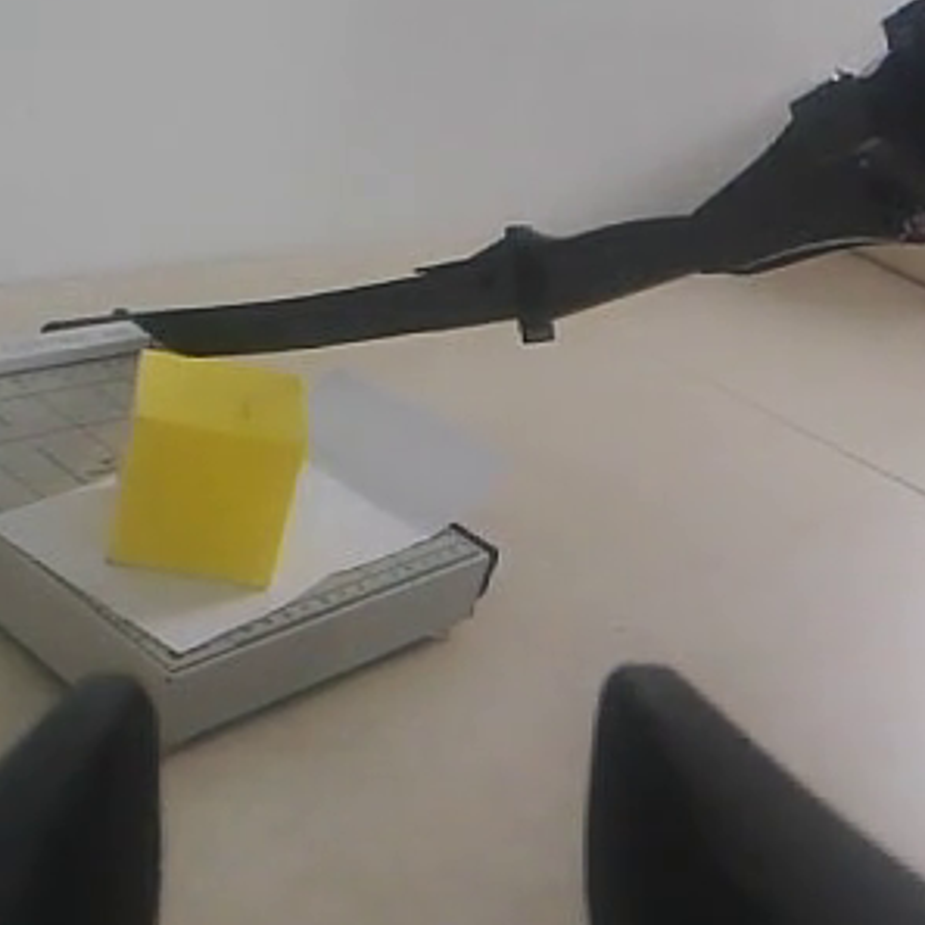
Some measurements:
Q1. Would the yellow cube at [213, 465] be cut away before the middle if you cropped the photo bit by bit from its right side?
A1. no

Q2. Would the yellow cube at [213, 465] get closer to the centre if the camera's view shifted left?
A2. yes

